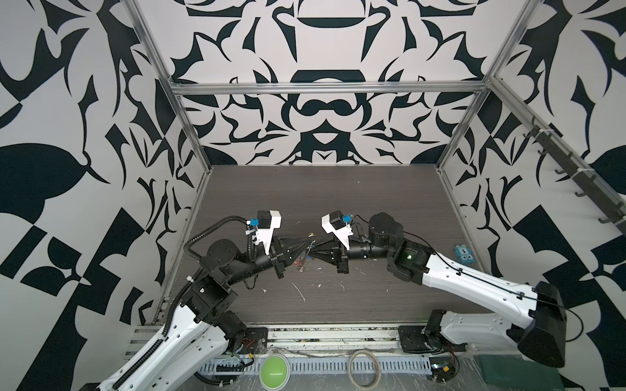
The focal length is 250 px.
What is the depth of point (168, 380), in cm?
51.7
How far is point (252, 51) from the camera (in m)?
0.86
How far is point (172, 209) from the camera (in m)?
1.00
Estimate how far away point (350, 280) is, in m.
0.88
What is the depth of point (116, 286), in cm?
70.1
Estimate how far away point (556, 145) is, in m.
0.66
